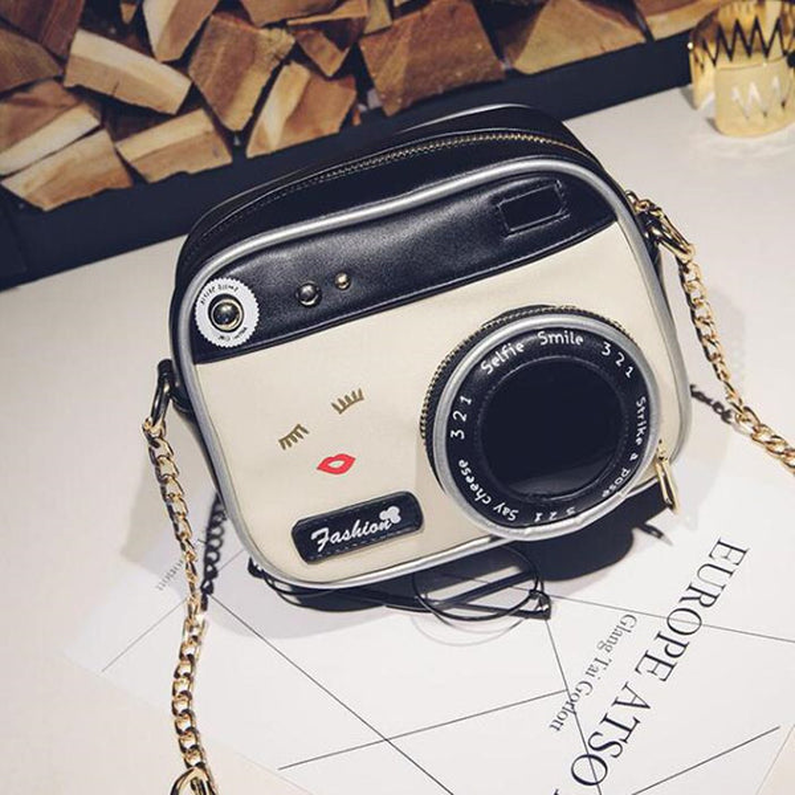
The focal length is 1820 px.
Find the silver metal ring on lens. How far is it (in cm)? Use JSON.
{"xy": [477, 357], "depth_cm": 70.2}
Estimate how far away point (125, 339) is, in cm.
101.7
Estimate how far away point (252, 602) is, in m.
0.798
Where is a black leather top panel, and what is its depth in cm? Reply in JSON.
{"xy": [410, 253], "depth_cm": 70.3}
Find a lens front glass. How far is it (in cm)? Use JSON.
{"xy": [551, 428], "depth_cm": 73.1}
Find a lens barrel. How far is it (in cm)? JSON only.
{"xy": [541, 422], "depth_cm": 73.0}
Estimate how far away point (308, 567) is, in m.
0.752
